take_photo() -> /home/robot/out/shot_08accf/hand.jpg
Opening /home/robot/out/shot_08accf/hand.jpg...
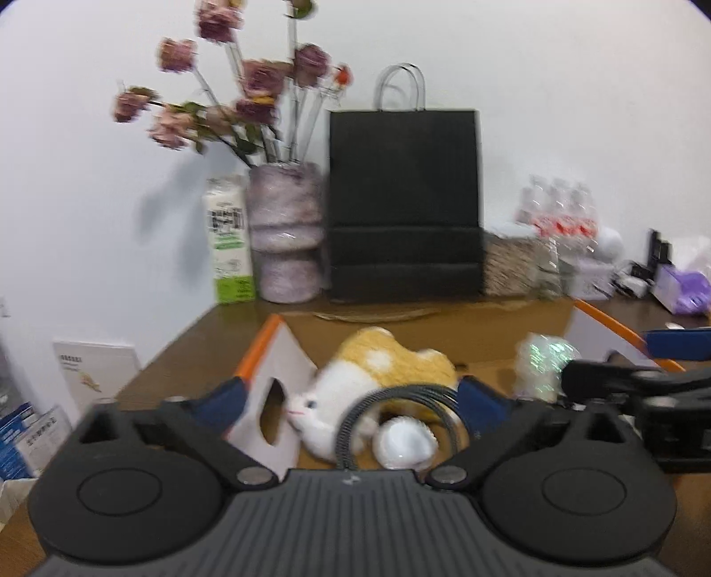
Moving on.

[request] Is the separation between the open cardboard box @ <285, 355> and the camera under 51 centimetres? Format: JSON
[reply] {"estimate": true}
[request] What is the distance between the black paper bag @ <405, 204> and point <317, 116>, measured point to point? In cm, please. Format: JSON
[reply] {"estimate_cm": 24.9}
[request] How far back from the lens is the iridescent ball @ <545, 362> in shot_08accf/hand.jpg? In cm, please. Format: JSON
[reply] {"estimate_cm": 23.9}
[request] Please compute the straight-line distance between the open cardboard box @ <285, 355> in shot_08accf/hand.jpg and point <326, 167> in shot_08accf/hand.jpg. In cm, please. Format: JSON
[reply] {"estimate_cm": 40.8}
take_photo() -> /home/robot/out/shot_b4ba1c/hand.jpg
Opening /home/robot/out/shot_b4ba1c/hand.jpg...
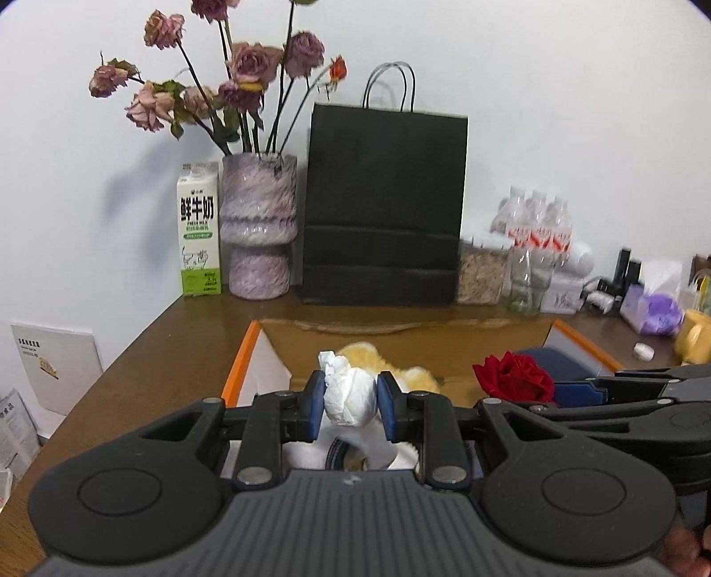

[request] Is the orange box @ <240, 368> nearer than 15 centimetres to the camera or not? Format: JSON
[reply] {"estimate": false}
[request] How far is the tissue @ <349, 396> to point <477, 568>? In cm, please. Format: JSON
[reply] {"estimate_cm": 10.6}
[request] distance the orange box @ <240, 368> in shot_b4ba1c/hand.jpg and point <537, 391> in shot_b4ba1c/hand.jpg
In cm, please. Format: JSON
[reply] {"estimate_cm": 19.4}
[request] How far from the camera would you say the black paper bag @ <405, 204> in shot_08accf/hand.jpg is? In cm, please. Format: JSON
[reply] {"estimate_cm": 51.6}
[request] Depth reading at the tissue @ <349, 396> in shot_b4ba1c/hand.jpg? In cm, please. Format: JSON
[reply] {"estimate_cm": 13.8}
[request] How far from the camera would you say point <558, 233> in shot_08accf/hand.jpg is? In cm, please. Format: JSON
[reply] {"estimate_cm": 55.8}
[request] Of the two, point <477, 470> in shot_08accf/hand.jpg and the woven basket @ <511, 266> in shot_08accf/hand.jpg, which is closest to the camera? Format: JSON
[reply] {"estimate": "point <477, 470> in shot_08accf/hand.jpg"}
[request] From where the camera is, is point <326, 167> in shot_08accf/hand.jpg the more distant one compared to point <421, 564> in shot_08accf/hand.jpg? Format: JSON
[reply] {"estimate": true}
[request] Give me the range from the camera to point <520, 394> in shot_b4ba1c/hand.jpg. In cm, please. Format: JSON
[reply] {"estimate_cm": 17.4}
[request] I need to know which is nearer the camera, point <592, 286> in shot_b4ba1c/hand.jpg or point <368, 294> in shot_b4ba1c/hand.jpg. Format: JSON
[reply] {"estimate": "point <368, 294> in shot_b4ba1c/hand.jpg"}
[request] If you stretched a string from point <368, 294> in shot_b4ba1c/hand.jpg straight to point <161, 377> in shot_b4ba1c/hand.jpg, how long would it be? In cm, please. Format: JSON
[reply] {"estimate_cm": 34.4}
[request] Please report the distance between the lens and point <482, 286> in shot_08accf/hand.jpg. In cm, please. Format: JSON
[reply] {"estimate_cm": 55.5}
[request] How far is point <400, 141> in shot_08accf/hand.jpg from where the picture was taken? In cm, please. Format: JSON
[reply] {"estimate_cm": 48.7}
